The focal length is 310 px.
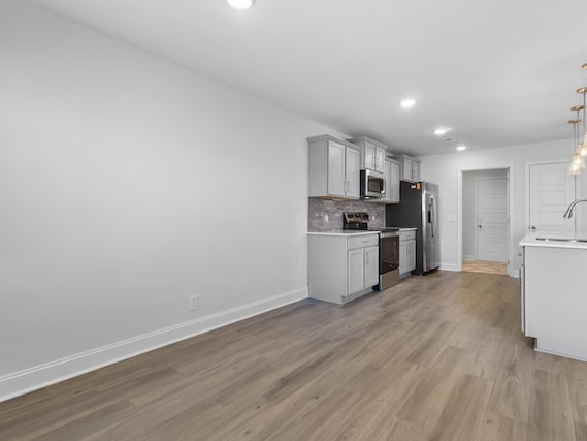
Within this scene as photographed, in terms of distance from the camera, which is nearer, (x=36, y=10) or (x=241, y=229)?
(x=36, y=10)

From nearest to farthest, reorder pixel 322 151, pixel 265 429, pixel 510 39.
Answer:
pixel 265 429
pixel 510 39
pixel 322 151

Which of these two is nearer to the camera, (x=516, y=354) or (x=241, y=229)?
(x=516, y=354)

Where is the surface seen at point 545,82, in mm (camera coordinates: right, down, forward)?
(2449, -1344, 3011)

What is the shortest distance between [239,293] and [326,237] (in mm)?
1381

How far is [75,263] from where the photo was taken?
2.20m

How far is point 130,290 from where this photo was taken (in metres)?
2.50

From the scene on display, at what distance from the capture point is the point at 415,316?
3.47 m

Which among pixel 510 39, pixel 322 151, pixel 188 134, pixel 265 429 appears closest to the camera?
pixel 265 429

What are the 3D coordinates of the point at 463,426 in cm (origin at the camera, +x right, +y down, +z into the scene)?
(90, 109, 165)

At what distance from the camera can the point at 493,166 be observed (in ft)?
19.3

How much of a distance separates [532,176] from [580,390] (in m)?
4.69

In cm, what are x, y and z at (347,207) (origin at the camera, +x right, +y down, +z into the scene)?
(88, -22, 514)

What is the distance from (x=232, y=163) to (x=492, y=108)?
3.21 metres

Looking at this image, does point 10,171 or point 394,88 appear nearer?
point 10,171

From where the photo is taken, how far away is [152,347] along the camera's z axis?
262 cm

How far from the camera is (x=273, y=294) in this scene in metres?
3.79

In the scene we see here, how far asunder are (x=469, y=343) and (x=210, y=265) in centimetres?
248

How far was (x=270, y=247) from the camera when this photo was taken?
3.73 metres

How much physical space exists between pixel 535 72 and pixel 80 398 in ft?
14.3

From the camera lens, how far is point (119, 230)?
2.43m

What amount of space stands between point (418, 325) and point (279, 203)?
80.7 inches

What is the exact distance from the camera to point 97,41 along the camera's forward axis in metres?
2.32
